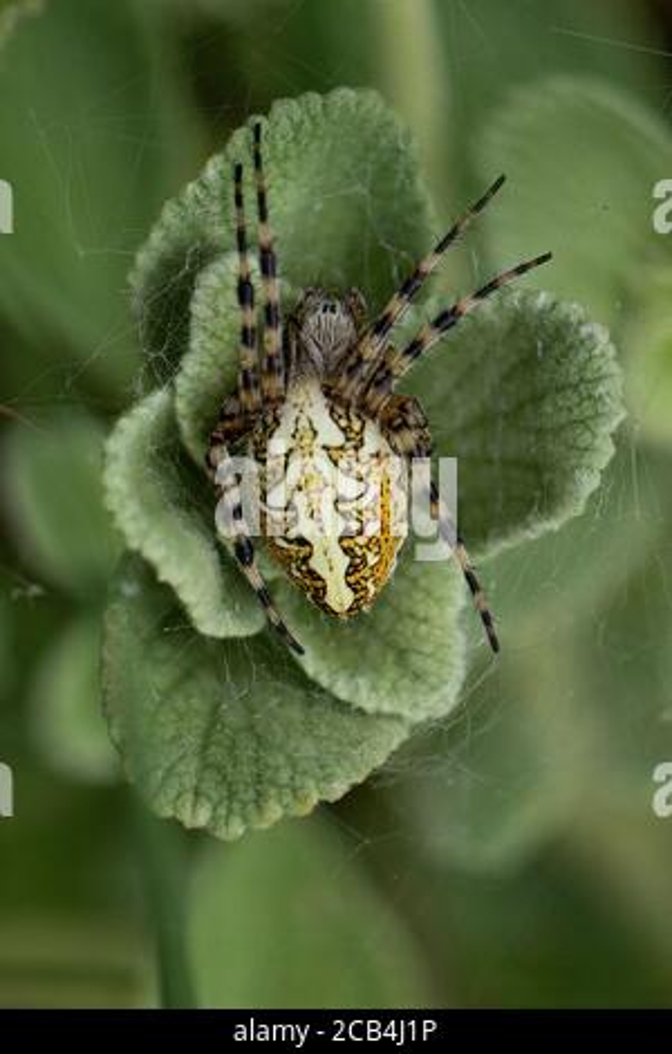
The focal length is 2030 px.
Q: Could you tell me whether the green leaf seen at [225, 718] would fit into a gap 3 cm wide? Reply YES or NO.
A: YES.
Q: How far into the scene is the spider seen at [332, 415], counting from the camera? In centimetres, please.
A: Depth: 8.7 cm.
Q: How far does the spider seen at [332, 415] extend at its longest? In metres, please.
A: It measures roughly 0.023 m.
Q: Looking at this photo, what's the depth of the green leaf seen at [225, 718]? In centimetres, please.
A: The depth is 8.4 cm.
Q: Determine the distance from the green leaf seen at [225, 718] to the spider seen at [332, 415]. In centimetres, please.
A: Straight line: 1.4 cm.
